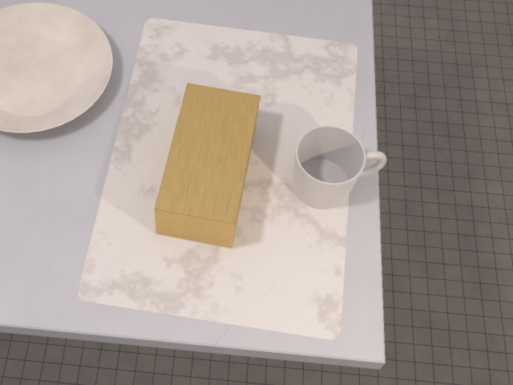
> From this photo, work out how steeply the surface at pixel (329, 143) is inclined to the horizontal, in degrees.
86
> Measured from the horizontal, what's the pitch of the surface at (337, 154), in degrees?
86
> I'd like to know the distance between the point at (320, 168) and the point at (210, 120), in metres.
0.161
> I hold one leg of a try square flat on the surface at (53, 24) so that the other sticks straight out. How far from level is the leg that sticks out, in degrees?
61
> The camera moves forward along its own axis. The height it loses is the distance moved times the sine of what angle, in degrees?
60
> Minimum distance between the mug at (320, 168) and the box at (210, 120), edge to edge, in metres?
0.055
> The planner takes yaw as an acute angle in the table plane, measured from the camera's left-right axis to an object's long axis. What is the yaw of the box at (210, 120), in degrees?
81
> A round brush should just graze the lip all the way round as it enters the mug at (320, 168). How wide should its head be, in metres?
0.080
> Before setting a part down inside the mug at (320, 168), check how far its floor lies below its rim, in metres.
0.069
